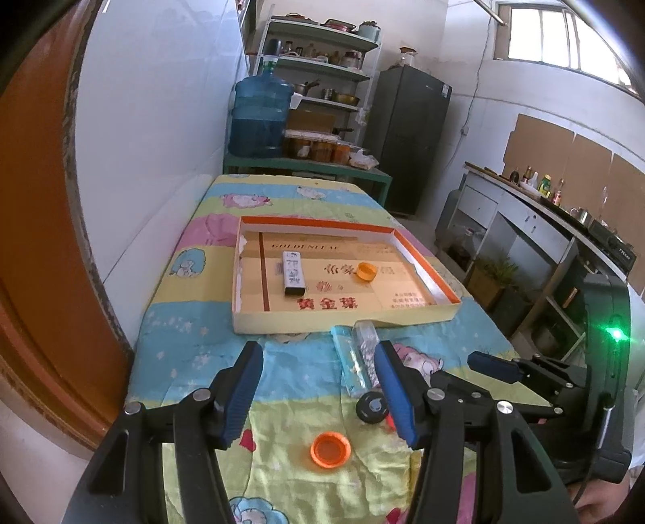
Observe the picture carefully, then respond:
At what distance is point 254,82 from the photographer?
76.1cm

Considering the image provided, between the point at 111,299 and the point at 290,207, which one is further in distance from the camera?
the point at 290,207

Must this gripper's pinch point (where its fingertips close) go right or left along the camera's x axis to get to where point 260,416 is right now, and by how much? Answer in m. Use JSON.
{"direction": "left", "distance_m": 0.048}

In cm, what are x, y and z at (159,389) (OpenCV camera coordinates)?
(-14.1, 9.5, 17.1)

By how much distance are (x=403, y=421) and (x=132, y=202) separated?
0.942 feet

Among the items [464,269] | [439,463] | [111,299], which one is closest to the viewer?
[439,463]

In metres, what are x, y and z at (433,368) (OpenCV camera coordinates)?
(0.129, 0.098, 0.248)

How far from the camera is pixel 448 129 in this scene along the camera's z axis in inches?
73.61

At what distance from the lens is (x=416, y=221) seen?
7.712 feet

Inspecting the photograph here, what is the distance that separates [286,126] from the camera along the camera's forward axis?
38.17 inches

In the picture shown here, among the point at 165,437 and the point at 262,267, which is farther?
the point at 262,267

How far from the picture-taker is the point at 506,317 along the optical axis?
42.05 inches

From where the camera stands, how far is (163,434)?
0.060m

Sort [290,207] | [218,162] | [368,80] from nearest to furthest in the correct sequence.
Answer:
1. [290,207]
2. [218,162]
3. [368,80]

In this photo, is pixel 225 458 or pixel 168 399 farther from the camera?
pixel 168 399

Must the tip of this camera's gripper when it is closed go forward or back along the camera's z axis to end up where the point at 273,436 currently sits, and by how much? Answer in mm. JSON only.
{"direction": "forward", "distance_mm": 35}

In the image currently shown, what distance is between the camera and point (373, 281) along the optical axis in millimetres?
358

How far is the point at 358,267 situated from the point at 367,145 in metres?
2.110

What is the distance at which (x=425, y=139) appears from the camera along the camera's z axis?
1858 mm

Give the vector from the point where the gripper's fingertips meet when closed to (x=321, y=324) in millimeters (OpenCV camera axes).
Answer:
(2, 10, 127)

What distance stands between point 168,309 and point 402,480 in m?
0.289

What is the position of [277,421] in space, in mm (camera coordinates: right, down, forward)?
(-34, 114, 178)

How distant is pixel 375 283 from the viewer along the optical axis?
35.8cm

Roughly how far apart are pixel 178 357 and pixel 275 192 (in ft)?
1.715

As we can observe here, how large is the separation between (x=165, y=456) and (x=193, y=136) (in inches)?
20.36

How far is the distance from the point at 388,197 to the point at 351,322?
217.7cm

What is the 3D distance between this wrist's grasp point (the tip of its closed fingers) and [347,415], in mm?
107
